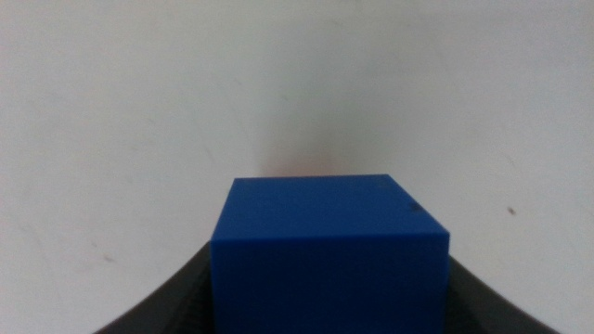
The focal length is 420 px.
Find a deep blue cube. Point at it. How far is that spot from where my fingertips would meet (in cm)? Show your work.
Where the fingertips would meet: at (320, 277), depth: about 11.9 cm
Deep blue cube: at (329, 245), depth: about 11.1 cm
Forward = object depth - fingertip depth = 11.1 - 11.9 = -0.8 cm
Right of the fingertips: about 0.2 cm
Down from the fingertips: about -1.1 cm
Distance = sqrt(forward^2 + right^2 + down^2) = sqrt((-0.8)^2 + 0.2^2 + (-1.1)^2) = 1.4 cm
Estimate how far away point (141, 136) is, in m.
0.256
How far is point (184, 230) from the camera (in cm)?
25.7
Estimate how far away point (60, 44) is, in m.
0.255
